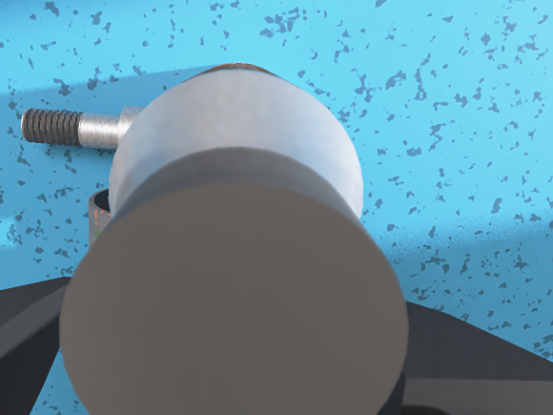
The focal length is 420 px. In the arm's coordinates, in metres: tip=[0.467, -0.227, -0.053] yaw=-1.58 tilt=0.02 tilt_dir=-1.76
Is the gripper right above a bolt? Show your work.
Bolt: at (76, 127)
Where the gripper would land: (215, 228)
Offset right in the image ≈ -0.044 m
Offset up in the image ≈ 0.041 m
Image right, in the arm's axes = (cos(yaw), sin(yaw)) = (cos(-1.58), sin(-1.58)) = (-0.009, -1.000)
Image up, in the arm's axes = (-sin(yaw), cos(yaw)) = (1.000, -0.009)
Move = offset right · image right + offset up · image up = -0.044 · (-0.009, -1.000) + 0.041 · (1.000, -0.009) = (0.041, 0.044) m
Goal = tip + move = (0.467, -0.227) + (0.041, 0.044) = (0.508, -0.183) m
Distance to move = √(0.041² + 0.044²) = 0.060 m
Lined up (within 0.02 m)? 0.060 ≥ 0.02, so no
